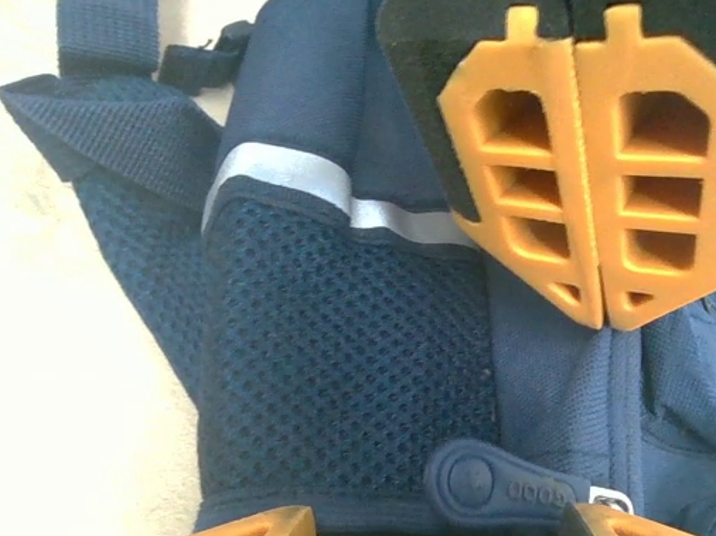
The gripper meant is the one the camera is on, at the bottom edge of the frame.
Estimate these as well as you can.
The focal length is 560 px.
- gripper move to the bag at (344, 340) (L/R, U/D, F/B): Left 0.020m, then up 0.020m, then forward 0.031m.
